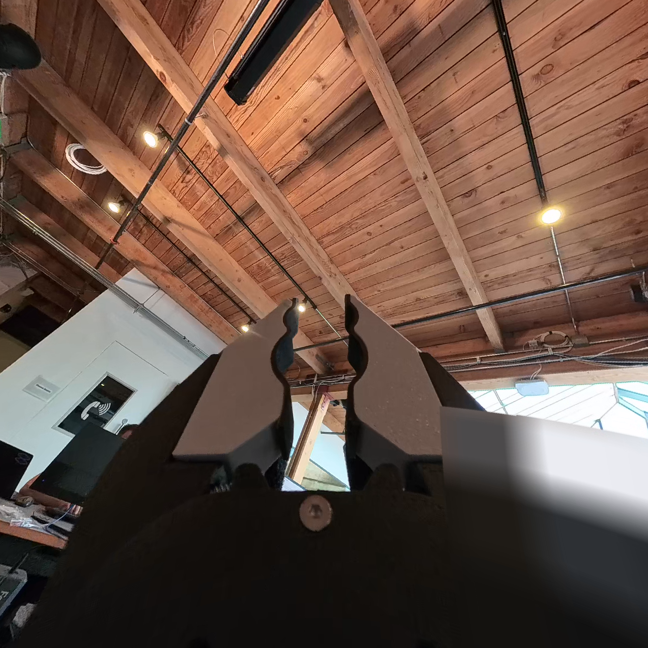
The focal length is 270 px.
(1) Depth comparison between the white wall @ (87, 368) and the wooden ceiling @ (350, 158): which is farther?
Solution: The white wall
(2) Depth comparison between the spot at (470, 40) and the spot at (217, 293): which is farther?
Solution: The spot at (217, 293)
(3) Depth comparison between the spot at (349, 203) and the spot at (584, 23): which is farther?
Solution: The spot at (349, 203)
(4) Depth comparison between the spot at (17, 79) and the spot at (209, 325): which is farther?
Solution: The spot at (209, 325)
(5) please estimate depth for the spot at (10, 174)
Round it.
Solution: Approx. 3.5m
